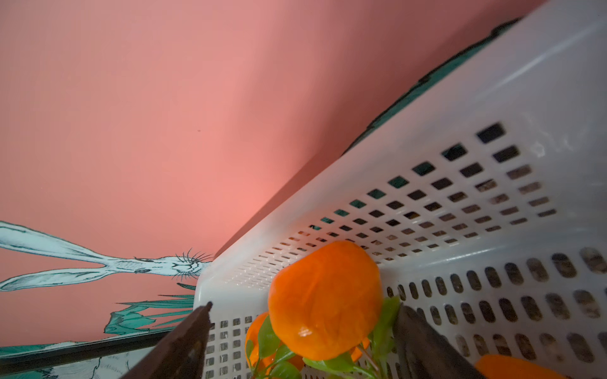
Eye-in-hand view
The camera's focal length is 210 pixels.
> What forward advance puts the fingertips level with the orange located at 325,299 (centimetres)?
1.6 centimetres
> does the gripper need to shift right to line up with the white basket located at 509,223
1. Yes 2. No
1
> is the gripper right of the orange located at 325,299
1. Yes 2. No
2
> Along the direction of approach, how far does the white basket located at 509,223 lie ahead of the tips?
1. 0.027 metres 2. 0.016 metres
1
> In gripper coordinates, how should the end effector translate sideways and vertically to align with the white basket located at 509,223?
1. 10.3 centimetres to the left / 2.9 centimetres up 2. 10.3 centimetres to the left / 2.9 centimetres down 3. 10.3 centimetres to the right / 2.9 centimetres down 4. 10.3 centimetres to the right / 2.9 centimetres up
4
